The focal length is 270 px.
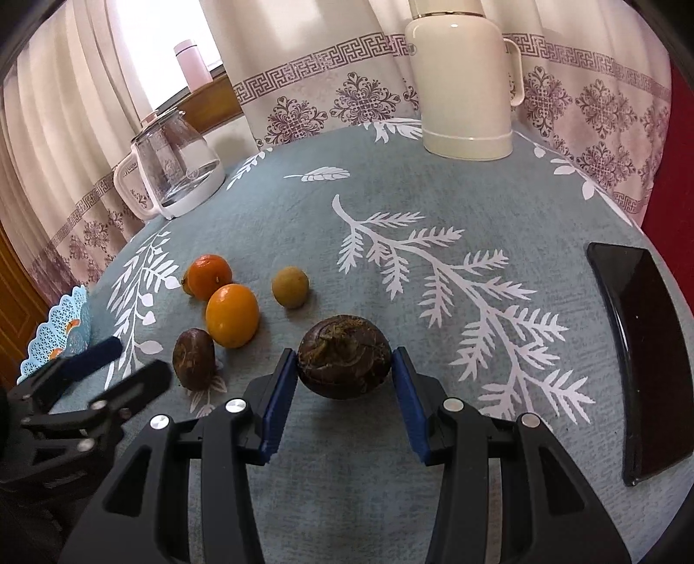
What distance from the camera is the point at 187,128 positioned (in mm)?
356

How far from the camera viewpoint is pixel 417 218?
206 millimetres

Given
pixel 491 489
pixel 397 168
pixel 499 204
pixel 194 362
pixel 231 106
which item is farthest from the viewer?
pixel 231 106

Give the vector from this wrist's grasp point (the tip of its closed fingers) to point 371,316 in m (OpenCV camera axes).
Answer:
(0.014, -0.019, 0.028)

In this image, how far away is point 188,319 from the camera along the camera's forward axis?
0.206 metres

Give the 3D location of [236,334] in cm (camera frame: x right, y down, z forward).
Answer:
(-6.8, 3.0, 15.6)

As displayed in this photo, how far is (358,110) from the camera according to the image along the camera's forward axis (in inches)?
18.13

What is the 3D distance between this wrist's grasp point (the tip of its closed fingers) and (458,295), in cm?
7.6

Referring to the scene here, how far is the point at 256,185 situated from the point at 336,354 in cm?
33.4

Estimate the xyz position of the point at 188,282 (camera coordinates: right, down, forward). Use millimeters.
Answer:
(-133, -3, 201)

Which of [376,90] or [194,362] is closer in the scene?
[194,362]

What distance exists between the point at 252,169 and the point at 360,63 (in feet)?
0.963

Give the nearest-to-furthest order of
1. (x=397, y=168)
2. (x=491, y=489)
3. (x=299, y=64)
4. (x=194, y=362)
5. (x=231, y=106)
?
(x=491, y=489) → (x=194, y=362) → (x=397, y=168) → (x=299, y=64) → (x=231, y=106)

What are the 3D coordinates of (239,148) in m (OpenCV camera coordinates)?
(-0.263, -0.343, 0.567)

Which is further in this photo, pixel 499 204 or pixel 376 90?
pixel 376 90

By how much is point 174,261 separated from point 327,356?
0.278 metres

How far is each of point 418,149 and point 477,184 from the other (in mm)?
128

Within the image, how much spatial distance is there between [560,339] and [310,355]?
0.134 m

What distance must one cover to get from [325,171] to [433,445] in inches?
12.66

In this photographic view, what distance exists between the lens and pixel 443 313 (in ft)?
0.474

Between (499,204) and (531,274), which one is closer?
(531,274)

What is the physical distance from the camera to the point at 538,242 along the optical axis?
6.16 inches

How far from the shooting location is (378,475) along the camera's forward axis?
97 mm

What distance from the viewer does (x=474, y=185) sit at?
0.221 meters

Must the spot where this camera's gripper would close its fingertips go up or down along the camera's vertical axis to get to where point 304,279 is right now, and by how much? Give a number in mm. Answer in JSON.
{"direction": "up", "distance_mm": 41}

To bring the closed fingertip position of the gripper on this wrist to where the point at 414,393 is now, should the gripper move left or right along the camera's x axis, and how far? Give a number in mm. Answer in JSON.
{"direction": "right", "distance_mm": 22}

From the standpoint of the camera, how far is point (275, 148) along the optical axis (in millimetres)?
478
